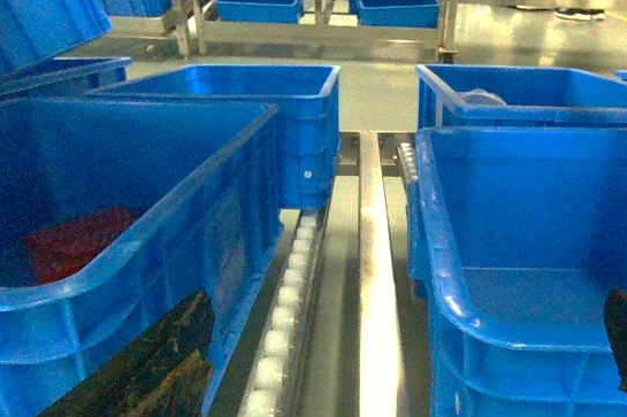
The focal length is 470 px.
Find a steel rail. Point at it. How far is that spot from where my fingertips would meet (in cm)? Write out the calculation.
Where the fingertips would meet: pixel (411, 308), depth ≈ 10.0 cm
Steel rail: pixel (374, 299), depth ≈ 46.1 cm
Ahead = object depth − fingertip depth = 46.1 − 10.0 = 36.1 cm
Right of the fingertips ≈ -0.5 cm
Down from the fingertips ≈ 7.3 cm
Straight-line distance = √(ahead² + right² + down²) = √(36.1² + (-0.5)² + 7.3²) = 36.8 cm
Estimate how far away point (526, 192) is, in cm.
47.8
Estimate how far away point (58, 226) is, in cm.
52.9
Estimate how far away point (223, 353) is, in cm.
35.7
